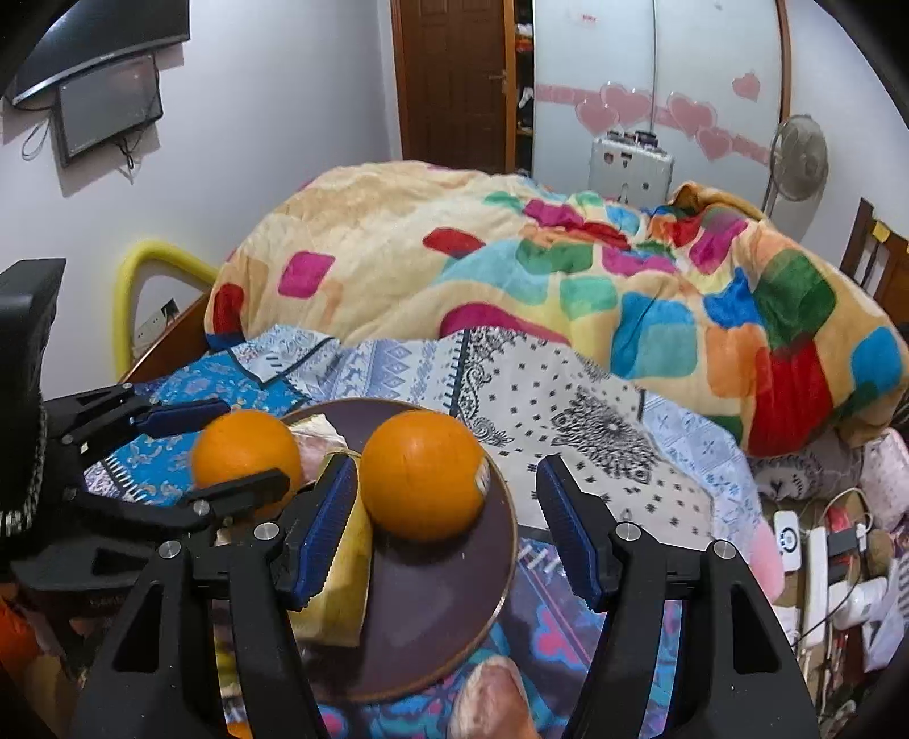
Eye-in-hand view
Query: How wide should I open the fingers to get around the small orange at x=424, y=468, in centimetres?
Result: Somewhere near 6.4 cm.
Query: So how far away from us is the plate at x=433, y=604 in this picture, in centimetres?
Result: Maybe 15.0 cm.
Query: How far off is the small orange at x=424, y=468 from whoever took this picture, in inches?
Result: That's 6.2 in.
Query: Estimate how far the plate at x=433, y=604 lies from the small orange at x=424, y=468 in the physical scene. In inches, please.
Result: Approximately 2.9 in.
